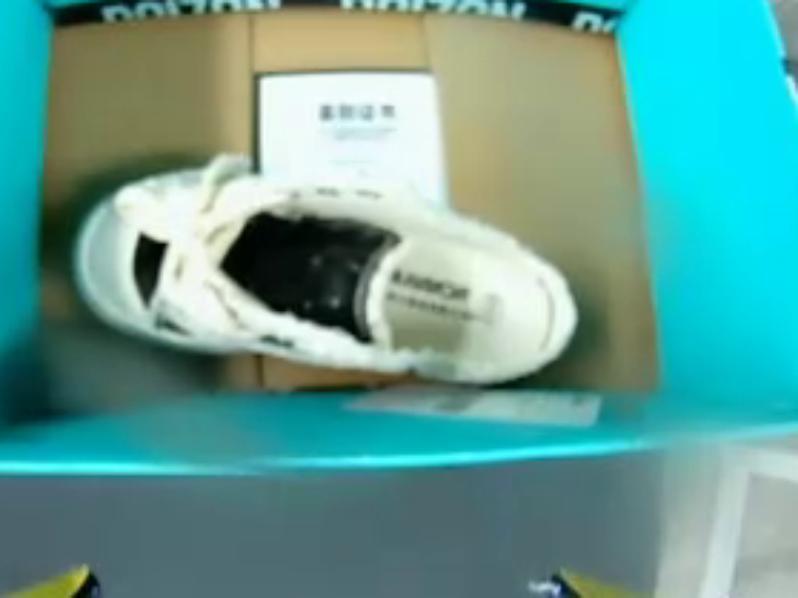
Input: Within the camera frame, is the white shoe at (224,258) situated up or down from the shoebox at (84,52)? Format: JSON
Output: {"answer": "down"}
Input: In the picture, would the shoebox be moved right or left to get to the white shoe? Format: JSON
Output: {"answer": "right"}
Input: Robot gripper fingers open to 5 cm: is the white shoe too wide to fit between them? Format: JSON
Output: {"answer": true}
